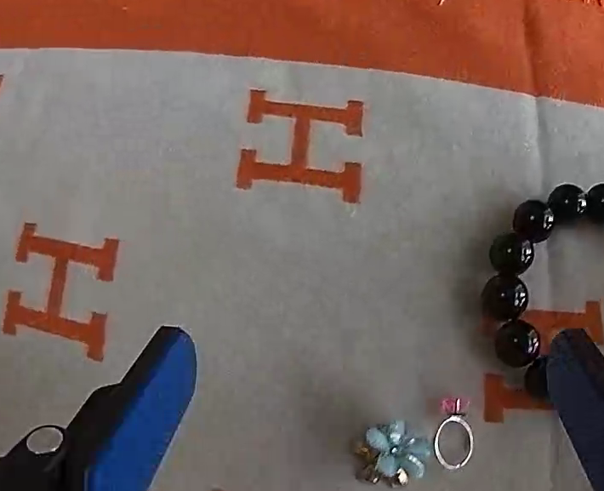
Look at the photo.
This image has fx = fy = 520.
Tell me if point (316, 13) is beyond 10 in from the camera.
no
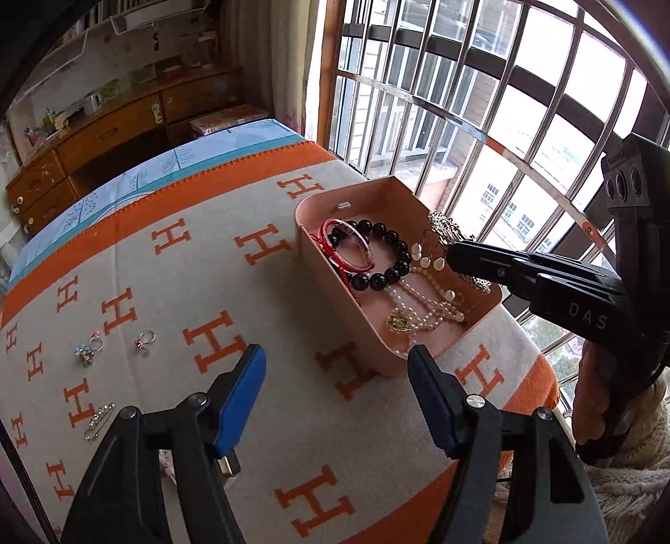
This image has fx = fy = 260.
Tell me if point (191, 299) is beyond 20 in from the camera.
no
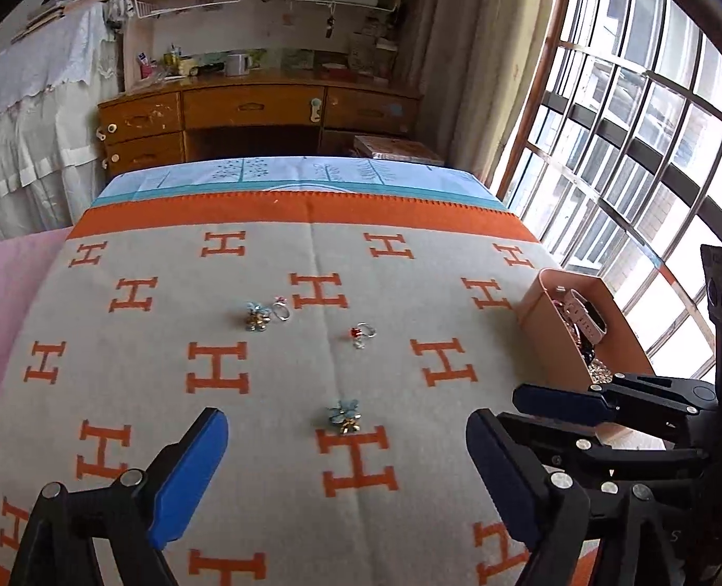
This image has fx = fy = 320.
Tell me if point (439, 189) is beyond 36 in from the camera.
no
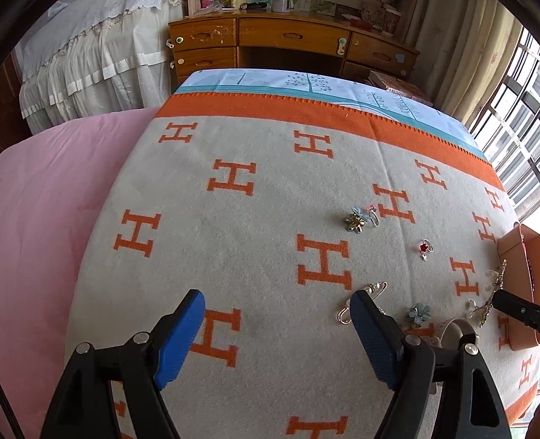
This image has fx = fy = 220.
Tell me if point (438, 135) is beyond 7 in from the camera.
yes
